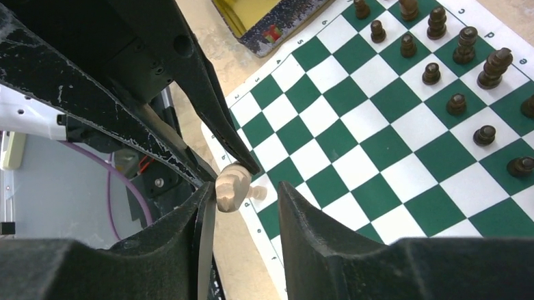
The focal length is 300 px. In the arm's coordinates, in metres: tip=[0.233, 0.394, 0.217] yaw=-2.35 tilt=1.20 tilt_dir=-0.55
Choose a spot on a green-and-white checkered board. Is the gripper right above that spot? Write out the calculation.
Green-and-white checkered board: at (349, 132)
Spot straight below the gripper: (246, 186)
Gap right in the image ≈ 0.012 m
Gap up in the image ≈ 0.082 m
Image right, in the arm's axes = (cos(yaw), sin(yaw)) = (cos(-2.35), sin(-2.35)) = (-0.703, -0.711)
Image up, in the arm's axes = (-sin(yaw), cos(yaw)) = (0.711, -0.703)
Move = gap right × image right + gap up × image up = 0.012 × (-0.703, -0.711) + 0.082 × (0.711, -0.703) = (0.050, -0.066) m
Target = tip + move = (0.233, 0.394) + (0.050, -0.066) = (0.283, 0.328) m
Length of the move = √(0.050² + (-0.066)²) = 0.083 m
Lined up (within 0.02 m)? 0.083 ≥ 0.02, so no
